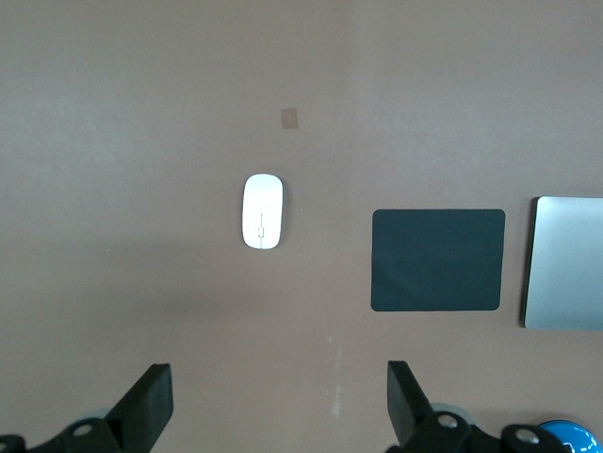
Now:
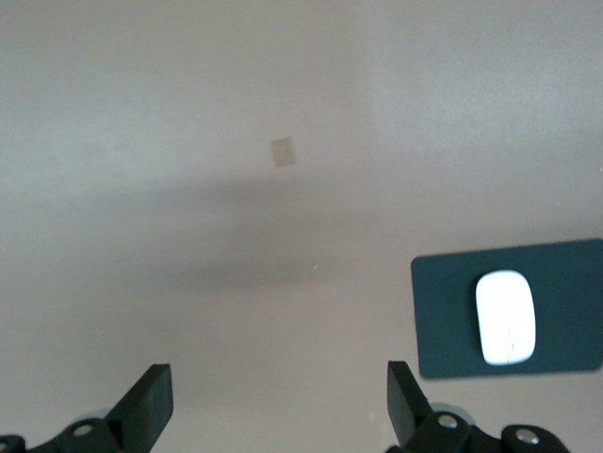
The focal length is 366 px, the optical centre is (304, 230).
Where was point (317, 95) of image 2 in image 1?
[321, 81]
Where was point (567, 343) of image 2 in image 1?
[477, 287]
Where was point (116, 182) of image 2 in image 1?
[150, 121]
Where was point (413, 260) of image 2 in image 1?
[375, 212]
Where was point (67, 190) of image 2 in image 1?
[106, 122]
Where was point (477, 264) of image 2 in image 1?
[419, 220]
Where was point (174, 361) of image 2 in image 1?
[170, 281]
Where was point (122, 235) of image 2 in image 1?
[146, 165]
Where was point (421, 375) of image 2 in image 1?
[371, 307]
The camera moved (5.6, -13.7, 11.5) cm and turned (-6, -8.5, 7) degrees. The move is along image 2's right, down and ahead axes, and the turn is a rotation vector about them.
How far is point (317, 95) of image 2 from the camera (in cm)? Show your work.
Same point in image 1: (321, 81)
Lens distortion: small
With the camera's turn undone = (321, 81) rotated by (6, 8.5, -7) degrees = (356, 27)
Parallax in y = 27 - 95 = -68 px
Pixels from centre = 27 - 230 = -203 px
Depth = (focal length * move down - pixels from centre * move ahead) / parallax = (366 * (-13.7) - (-203) * 11.5) / (-68) = (-5014.2 - (-2334.5)) / (-68) = -2679.7 / (-68) = 39.4 cm
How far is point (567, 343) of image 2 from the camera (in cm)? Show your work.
Same point in image 1: (477, 287)
Lens distortion: small
With the camera's turn undone = (477, 287) rotated by (6, 8.5, -7) degrees = (551, 225)
Parallax in y = 225 - 343 = -118 px
Pixels from centre = 225 - 230 = -5 px
Depth = (focal length * move down - pixels from centre * move ahead) / parallax = (366 * (-13.7) - (-5) * 11.5) / (-118) = (-5014.2 - (-57.5)) / (-118) = -4956.7 / (-118) = 42.0 cm
